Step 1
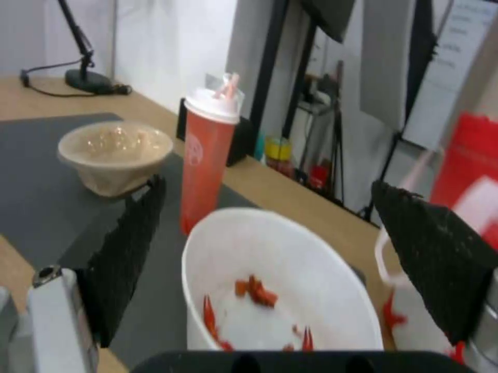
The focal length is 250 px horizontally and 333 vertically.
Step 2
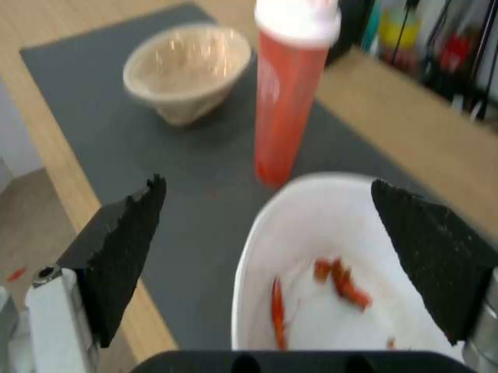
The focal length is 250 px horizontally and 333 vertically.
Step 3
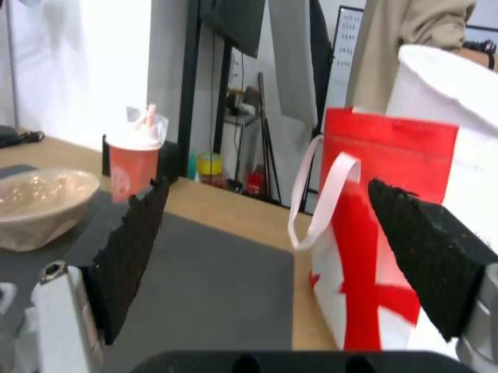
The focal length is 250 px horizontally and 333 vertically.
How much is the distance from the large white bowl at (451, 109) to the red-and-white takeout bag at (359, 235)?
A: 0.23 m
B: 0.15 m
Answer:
B
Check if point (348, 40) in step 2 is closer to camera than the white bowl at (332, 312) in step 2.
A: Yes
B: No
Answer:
B
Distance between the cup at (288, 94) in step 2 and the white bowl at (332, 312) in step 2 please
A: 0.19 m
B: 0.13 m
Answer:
A
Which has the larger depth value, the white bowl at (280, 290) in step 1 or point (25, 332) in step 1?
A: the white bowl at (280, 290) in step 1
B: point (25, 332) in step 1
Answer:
A
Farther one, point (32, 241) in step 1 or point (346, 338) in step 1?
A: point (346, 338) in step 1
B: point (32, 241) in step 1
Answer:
B
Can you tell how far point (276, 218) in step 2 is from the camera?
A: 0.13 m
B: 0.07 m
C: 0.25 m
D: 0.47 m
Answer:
C
